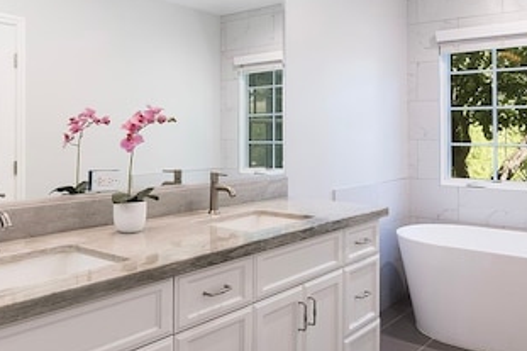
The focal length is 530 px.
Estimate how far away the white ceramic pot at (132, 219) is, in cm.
191.5
